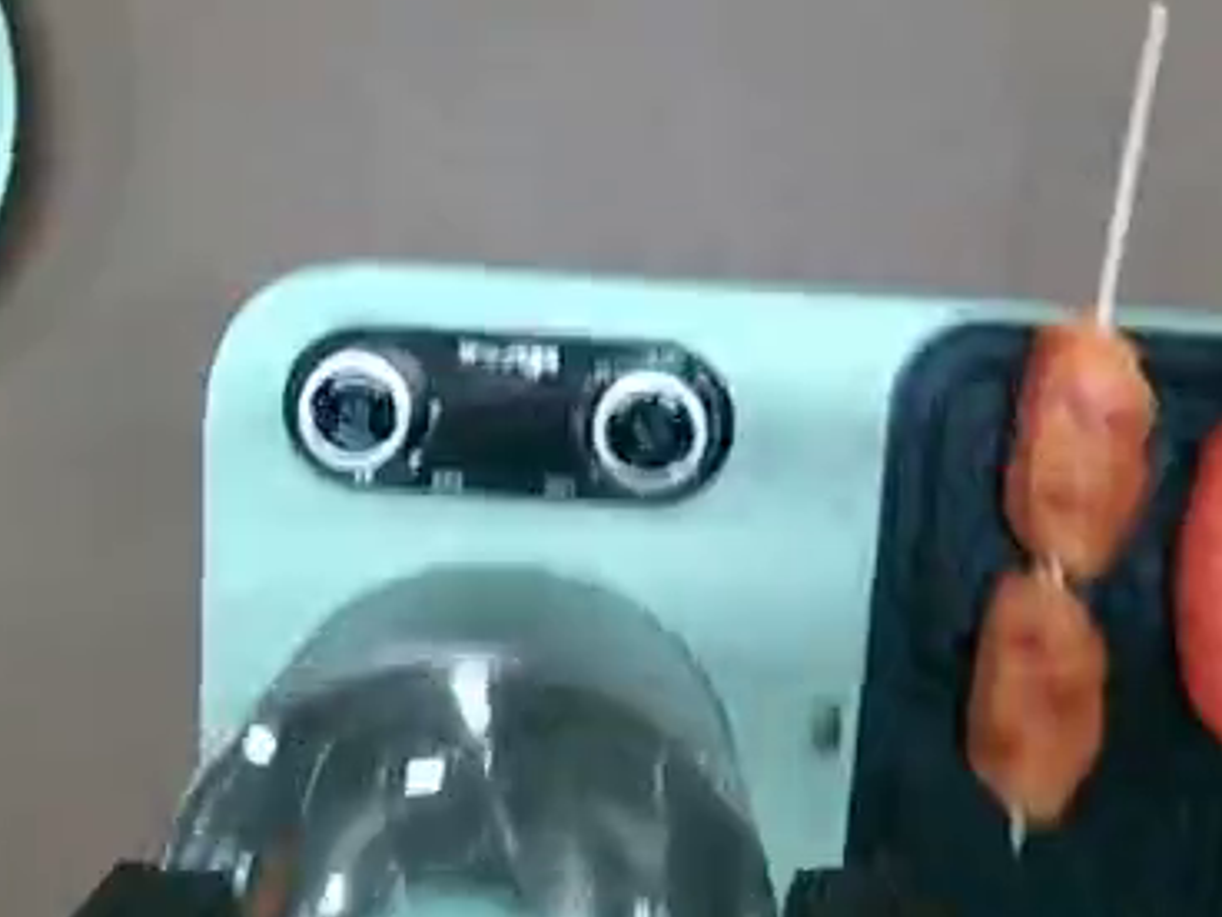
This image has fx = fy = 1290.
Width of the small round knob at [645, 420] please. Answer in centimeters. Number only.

3.4

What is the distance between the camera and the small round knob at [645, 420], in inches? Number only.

14.8

